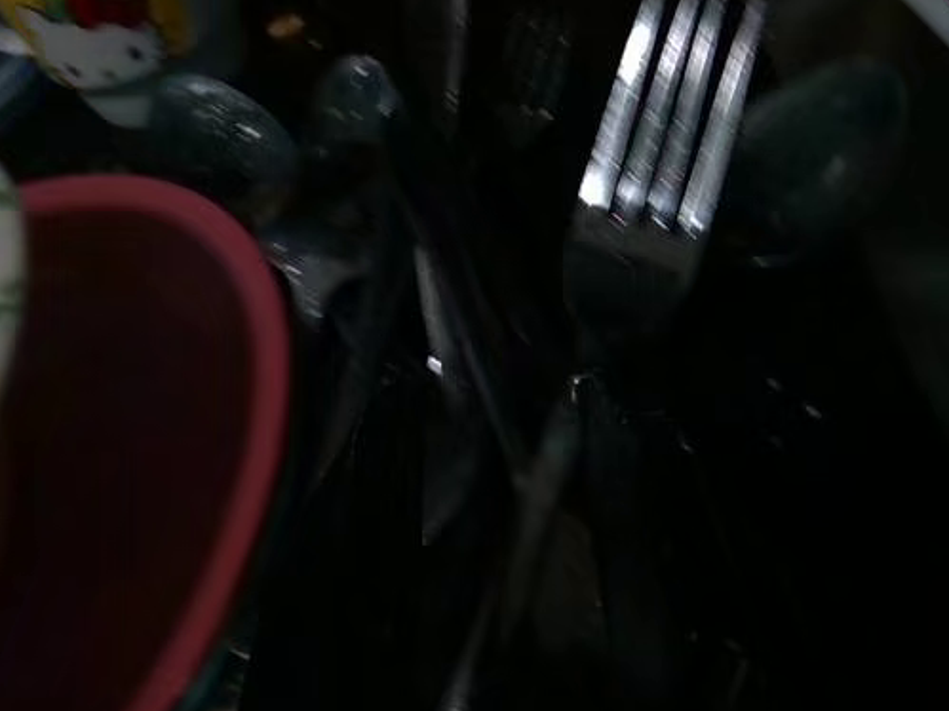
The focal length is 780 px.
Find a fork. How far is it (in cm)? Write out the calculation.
Location: (662, 145)
Opposite edges: (593, 147), (721, 186)
Size in pixels = sqrt((721 - 593)^2 + (186 - 147)^2) = 134 px
Real size ≈ 2.3 cm
Distance = focal length * real size / size in pixels = 780 * 2.3 / 134 = 13.4 cm
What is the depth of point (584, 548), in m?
0.104
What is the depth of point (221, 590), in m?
0.142
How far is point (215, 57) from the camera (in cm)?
29.4
